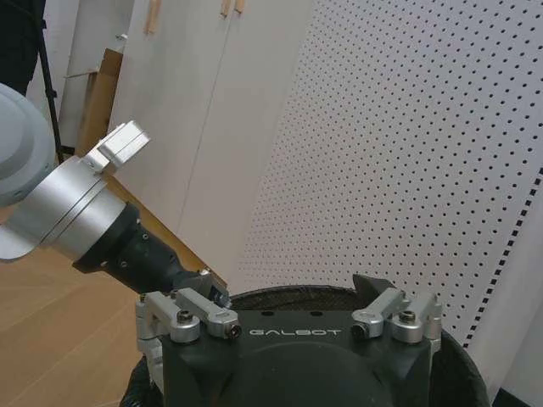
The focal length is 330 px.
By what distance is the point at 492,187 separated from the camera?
454mm

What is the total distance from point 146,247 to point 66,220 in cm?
6.8

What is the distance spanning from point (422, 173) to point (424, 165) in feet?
0.04

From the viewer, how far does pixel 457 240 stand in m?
0.48

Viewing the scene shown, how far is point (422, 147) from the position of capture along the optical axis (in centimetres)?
53.2

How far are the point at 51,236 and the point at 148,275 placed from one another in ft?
0.27

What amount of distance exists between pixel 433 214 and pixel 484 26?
0.28 m

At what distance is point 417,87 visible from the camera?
21.23 inches

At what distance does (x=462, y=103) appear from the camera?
19.16 inches

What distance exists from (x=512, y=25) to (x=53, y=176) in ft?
1.87

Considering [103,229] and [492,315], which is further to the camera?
[492,315]

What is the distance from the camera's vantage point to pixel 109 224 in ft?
0.88

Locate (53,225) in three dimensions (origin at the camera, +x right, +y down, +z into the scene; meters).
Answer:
(-0.160, 0.015, 0.246)

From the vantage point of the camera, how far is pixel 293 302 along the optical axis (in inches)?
14.00

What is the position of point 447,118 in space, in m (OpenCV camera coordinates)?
(0.275, -0.134, 0.502)

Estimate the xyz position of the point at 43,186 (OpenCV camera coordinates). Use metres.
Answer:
(-0.164, -0.014, 0.240)

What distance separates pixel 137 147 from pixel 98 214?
7.0 cm

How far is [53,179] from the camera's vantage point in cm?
24.4

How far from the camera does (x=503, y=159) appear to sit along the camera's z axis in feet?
1.46

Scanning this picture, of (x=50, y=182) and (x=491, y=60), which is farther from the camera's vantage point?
(x=491, y=60)
